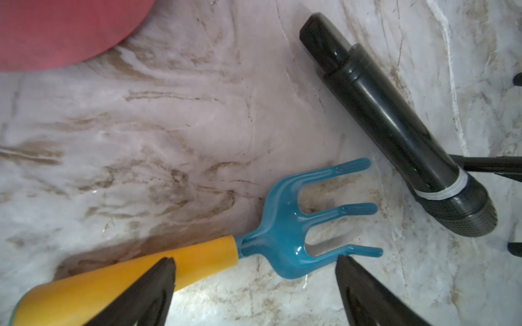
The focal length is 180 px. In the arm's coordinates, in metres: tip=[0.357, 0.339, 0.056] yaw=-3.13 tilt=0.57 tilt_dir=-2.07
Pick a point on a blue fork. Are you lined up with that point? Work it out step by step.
Blue fork: at (285, 242)
Where the gripper would land: (245, 244)
Gap right in the image ≈ 0.030 m
Gap up in the image ≈ -0.003 m
Image right, in the arm's axes = (cos(yaw), sin(yaw)) = (cos(-3.13), sin(-3.13)) = (-1.000, -0.012)
Image up, in the arm's axes = (-sin(yaw), cos(yaw)) = (0.012, -1.000)
Move = gap right × image right + gap up × image up = 0.030 × (-1.000, -0.012) + (-0.003) × (0.012, -1.000) = (-0.030, 0.003) m
New position = tip + move = (0.357, 0.339) + (-0.030, 0.003) = (0.327, 0.342) m
Length of the move = √((-0.030)² + 0.003²) = 0.030 m
Lined up (within 0.02 m)? 0.030 ≥ 0.02, so no
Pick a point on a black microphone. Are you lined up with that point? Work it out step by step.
Black microphone: at (395, 127)
Where the gripper would land: (245, 244)
Gap right in the image ≈ 0.118 m
Gap up in the image ≈ 0.079 m
Image right, in the arm's axes = (cos(yaw), sin(yaw)) = (cos(-3.13), sin(-3.13)) = (-1.000, -0.012)
Image up, in the arm's axes = (-sin(yaw), cos(yaw)) = (0.012, -1.000)
Move = gap right × image right + gap up × image up = 0.118 × (-1.000, -0.012) + 0.079 × (0.012, -1.000) = (-0.117, -0.080) m
New position = tip + move = (0.357, 0.339) + (-0.117, -0.080) = (0.240, 0.259) m
Length of the move = √((-0.117)² + (-0.080)²) = 0.142 m
Lined up (within 0.02 m)? 0.142 ≥ 0.02, so no
